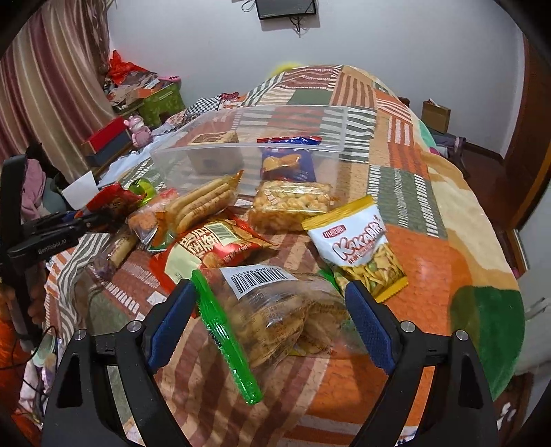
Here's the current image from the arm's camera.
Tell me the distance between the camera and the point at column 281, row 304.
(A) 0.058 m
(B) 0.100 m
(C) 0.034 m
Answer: (B) 0.100 m
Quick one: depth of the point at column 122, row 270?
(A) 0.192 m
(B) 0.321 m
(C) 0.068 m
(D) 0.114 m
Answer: (A) 0.192 m
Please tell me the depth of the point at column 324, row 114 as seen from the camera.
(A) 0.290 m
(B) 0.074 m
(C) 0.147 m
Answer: (A) 0.290 m
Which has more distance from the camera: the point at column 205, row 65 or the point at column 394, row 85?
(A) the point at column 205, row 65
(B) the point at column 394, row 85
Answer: (A) the point at column 205, row 65
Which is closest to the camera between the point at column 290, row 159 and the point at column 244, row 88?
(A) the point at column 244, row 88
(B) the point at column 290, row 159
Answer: (B) the point at column 290, row 159
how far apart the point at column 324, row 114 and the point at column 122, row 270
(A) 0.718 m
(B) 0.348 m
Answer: (B) 0.348 m
